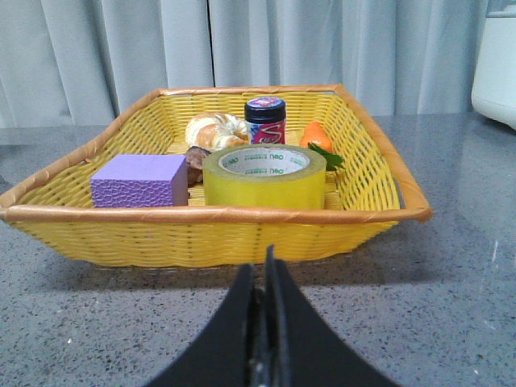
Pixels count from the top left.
How far left or right of the fingertips is the yellow tape roll?

0.6 inches to the left

Are my fingertips within 30 inches of the croissant located at <214, 132>? Answer yes or no.

yes

Give the straight-line distance between the carrot and the tool tip.

~14.8 inches

